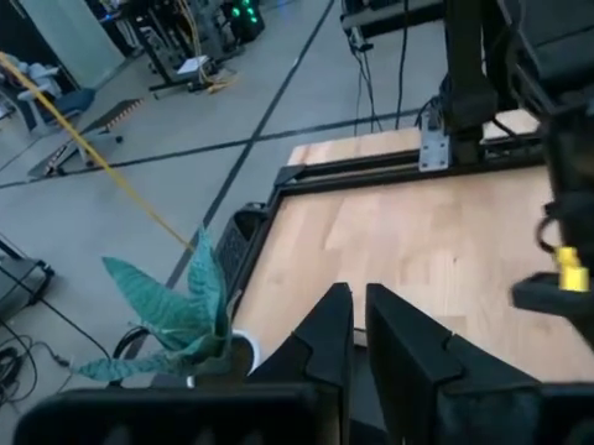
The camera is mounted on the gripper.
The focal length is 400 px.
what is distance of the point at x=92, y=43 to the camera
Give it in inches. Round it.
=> The point at x=92, y=43 sits about 213in away.
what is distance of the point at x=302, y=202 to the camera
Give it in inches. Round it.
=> The point at x=302, y=202 sits about 31in away.
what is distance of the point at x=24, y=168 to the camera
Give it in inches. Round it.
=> The point at x=24, y=168 sits about 166in away.
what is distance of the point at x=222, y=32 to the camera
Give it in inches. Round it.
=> The point at x=222, y=32 sits about 183in away.
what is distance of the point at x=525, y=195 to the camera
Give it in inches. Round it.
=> The point at x=525, y=195 sits about 23in away.
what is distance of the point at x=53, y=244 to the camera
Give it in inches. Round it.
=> The point at x=53, y=244 sits about 115in away.
